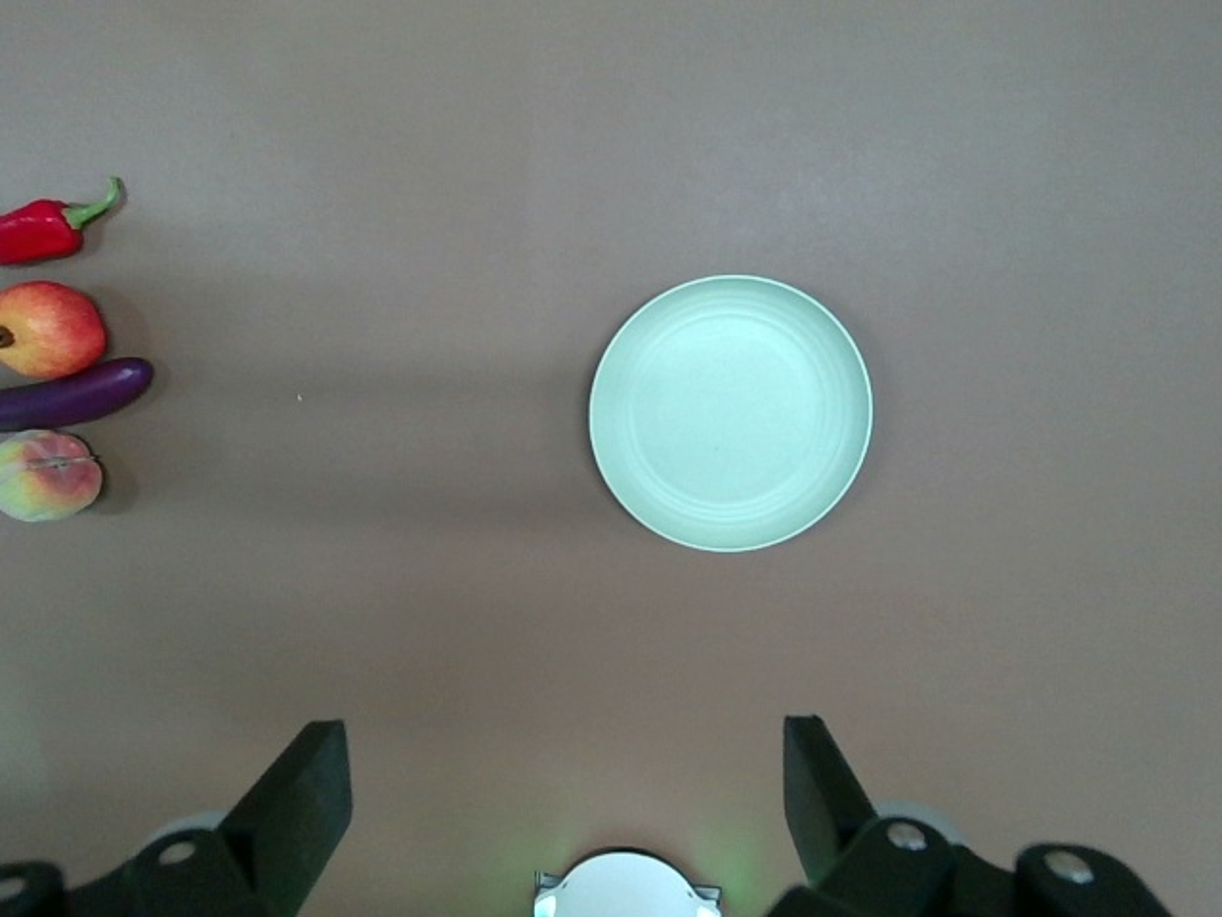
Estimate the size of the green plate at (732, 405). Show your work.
True span ≈ 22.4 cm
Edges: (590, 413), (871, 413)
Apparent span = 871 − 590 = 281 px
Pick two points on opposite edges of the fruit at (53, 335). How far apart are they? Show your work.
True span ≈ 7.4 cm
Edges: (53, 283), (53, 377)
Apparent span = 377 − 283 = 94 px
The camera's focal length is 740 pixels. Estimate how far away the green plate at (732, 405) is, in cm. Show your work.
Depth = focal length × true span / apparent span = 740 × 22.4 / 281 = 59.0 cm
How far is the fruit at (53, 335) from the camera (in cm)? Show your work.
Depth = focal length × true span / apparent span = 740 × 7.4 / 94 = 58.3 cm
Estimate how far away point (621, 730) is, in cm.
69.1
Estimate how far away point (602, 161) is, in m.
0.571
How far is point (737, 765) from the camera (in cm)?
69.1
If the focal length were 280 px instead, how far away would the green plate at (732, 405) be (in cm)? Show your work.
Depth = focal length × true span / apparent span = 280 × 22.4 / 281 = 22.3 cm
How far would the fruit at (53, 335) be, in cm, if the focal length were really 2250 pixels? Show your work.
Depth = focal length × true span / apparent span = 2250 × 7.4 / 94 = 177.1 cm
